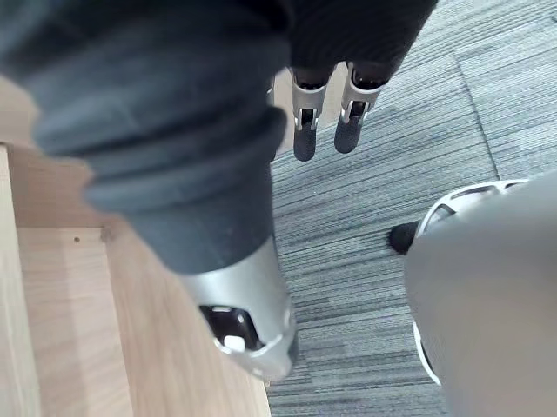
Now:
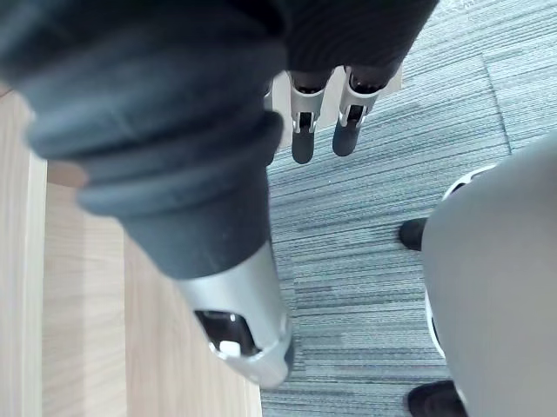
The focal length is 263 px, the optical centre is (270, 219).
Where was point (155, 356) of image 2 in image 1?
[159, 387]
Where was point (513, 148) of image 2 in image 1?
[491, 147]
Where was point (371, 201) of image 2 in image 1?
[358, 210]
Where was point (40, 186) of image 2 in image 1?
[12, 268]
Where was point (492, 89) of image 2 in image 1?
[466, 87]
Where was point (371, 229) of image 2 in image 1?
[361, 238]
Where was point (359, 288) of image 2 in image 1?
[355, 297]
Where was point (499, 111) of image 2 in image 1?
[475, 110]
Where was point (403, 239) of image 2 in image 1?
[393, 244]
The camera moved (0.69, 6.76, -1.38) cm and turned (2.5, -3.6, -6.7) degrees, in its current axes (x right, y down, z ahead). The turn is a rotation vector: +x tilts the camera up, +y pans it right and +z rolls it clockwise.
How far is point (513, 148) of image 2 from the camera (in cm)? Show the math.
In image 1: (491, 147)
Lens distortion: small
With the camera's turn undone = (491, 147) rotated by (-2.5, 3.6, 6.7) degrees = (525, 184)
Parallax in y = 184 - 148 = 36 px
Pixels from centre = 184 - 219 = -35 px
Depth = (focal length * move down - pixels from centre * move ahead) / parallax = (263 * 6.76 - (-35) * (-1.38)) / 36 = (1777.88 - 48.3) / 36 = 1729.58 / 36 = 48.0 cm
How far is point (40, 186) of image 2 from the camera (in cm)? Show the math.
In image 1: (12, 268)
Lens distortion: small
With the camera's turn undone = (12, 268) rotated by (-2.5, 3.6, 6.7) degrees = (37, 249)
Parallax in y = 249 - 186 = 63 px
Pixels from centre = 249 - 219 = 30 px
Depth = (focal length * move down - pixels from centre * move ahead) / parallax = (263 * 6.76 - 30 * (-1.38)) / 63 = (1777.88 - (-41.4)) / 63 = 1819.28 / 63 = 28.9 cm
